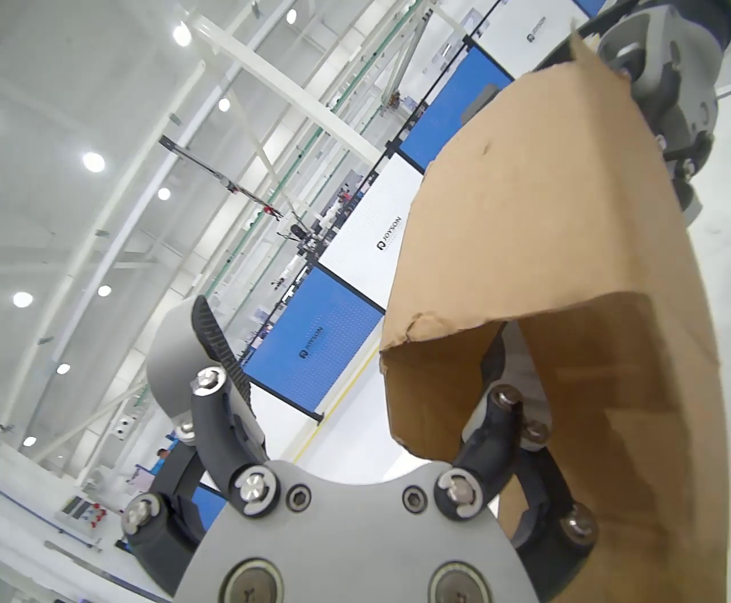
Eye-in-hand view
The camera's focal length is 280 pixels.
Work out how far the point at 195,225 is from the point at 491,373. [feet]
roughly 18.0 ft
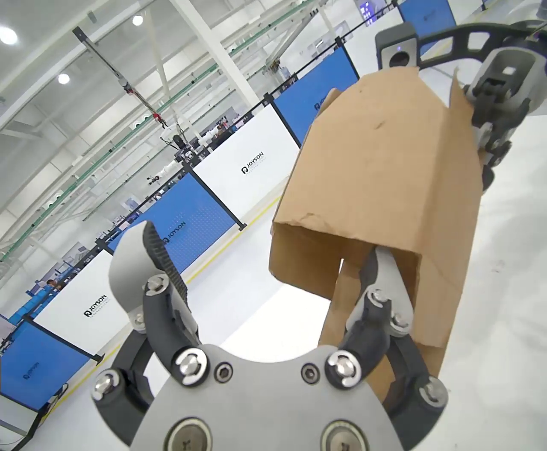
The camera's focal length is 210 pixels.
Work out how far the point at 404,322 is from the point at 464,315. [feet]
roughly 0.9 ft
